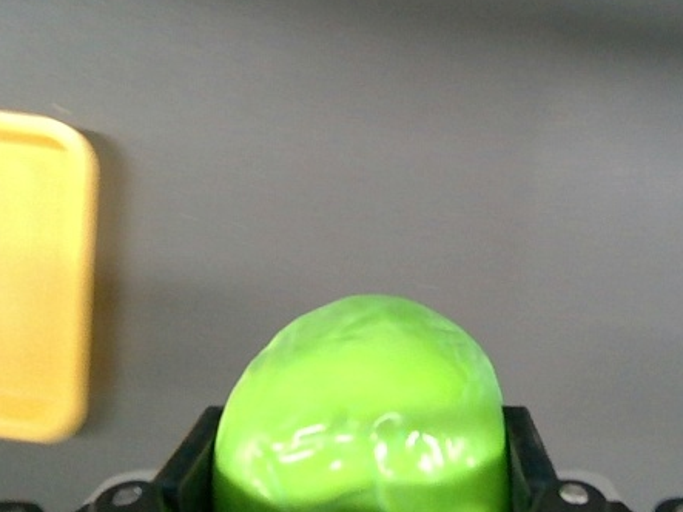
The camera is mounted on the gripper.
Prompt: Is the gap between the camera and pixel <517, 355> smaller than 0.8 meters?
Response: yes

Prompt: How far off is pixel <492, 477> from pixel <158, 266> in meters? Roughly is fine.
Response: About 0.44 meters.

Prompt: I need to know if the apple located at <360, 435> is closer than 0.07 meters to the camera.
Response: no

Prompt: Depth check: is pixel <492, 477> in front of pixel <158, 266> from the camera's point of view?
Response: yes

Prompt: How far back from the lens is pixel <137, 358> in meters? Roughly is fine.
Response: About 0.53 meters from the camera.

Prompt: At what distance from the camera does pixel <401, 497> appear in meters? Roughly is fine.
Response: 0.11 meters.

